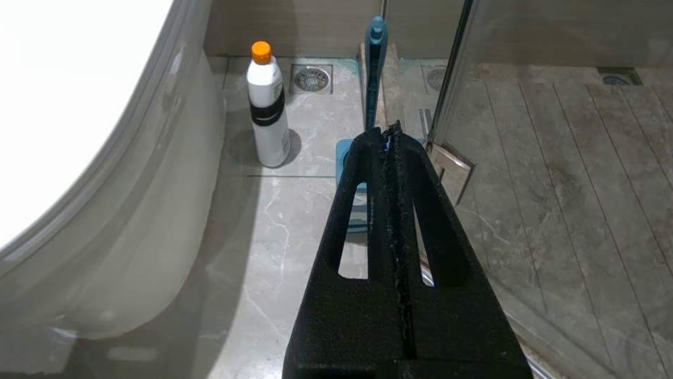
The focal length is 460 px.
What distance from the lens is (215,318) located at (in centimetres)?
72.3

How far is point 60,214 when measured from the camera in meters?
0.365

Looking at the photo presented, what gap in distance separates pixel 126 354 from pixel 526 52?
680mm

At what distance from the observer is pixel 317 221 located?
810 millimetres

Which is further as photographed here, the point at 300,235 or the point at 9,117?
the point at 300,235

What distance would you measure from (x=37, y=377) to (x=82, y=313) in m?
0.174

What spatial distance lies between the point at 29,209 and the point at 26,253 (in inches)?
1.36

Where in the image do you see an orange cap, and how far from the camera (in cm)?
[262, 52], 69.3 cm

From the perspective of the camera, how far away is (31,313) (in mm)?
423

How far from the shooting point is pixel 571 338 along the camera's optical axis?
67.5cm

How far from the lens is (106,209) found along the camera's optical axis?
421 mm

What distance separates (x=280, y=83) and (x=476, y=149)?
0.371m

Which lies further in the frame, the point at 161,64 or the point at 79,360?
the point at 79,360

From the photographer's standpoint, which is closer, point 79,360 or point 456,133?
point 456,133

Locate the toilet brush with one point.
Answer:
[374, 66]

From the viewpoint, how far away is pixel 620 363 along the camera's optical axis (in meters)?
0.651

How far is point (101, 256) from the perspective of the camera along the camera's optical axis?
1.584 ft

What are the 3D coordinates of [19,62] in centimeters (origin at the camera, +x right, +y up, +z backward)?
(-32.7, 13.2, -46.5)

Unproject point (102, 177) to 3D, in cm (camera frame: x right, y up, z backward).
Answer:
(-20.1, 1.1, -39.3)
